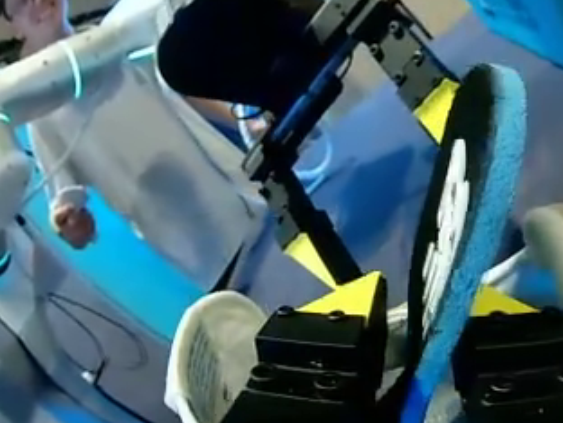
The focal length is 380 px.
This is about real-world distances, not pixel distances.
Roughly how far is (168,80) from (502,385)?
18.2 cm

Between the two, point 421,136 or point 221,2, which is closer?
point 221,2

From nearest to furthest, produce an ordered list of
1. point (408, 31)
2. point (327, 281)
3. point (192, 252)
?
1. point (408, 31)
2. point (327, 281)
3. point (192, 252)

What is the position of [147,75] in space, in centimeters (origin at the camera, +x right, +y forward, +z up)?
(-29.5, 72.1, 25.4)

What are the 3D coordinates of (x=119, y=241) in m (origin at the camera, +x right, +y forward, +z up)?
(-1.130, 2.458, -0.244)

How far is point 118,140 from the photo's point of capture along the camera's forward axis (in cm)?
78.4

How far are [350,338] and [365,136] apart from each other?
60.8 cm

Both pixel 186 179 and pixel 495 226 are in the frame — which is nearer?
pixel 495 226

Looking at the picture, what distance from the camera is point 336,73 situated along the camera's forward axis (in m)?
0.197

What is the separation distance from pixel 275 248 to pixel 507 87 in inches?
23.45

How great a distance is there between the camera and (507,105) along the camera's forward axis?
5.5 centimetres

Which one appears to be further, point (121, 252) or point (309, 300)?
point (121, 252)

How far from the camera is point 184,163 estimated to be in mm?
821

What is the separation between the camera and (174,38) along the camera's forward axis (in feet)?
0.525

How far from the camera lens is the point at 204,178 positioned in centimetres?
83.4

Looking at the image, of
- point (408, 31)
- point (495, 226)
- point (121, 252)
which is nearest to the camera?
point (495, 226)

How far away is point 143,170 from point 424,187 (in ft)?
2.129

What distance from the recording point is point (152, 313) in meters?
2.497

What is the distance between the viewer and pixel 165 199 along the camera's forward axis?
853 mm

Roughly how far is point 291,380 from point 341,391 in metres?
0.012

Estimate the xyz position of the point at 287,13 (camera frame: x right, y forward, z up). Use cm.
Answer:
(-0.2, 16.9, 9.4)

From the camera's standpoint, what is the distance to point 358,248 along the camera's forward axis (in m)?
0.416

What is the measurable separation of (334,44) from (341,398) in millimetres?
157
